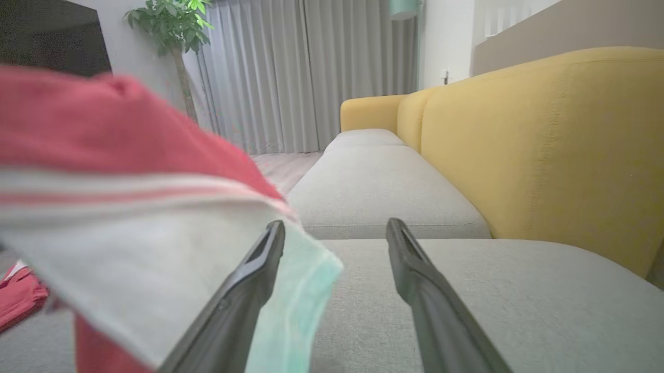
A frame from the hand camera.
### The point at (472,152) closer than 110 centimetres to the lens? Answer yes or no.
yes

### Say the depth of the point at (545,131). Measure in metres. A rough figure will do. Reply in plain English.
Along the camera's viewing axis, the point at (545,131) is 0.46 metres out.

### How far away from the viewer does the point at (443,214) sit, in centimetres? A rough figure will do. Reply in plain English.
The camera is separated from the point at (443,214) by 60 centimetres.

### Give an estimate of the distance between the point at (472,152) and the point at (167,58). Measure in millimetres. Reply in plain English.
The point at (167,58) lies at a distance from the point at (472,152) of about 3497 millimetres.

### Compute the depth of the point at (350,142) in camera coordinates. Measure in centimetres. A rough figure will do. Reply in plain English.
The point at (350,142) sits 180 centimetres from the camera.

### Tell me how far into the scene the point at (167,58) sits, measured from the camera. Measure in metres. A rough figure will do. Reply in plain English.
The point at (167,58) sits 2.87 metres from the camera.

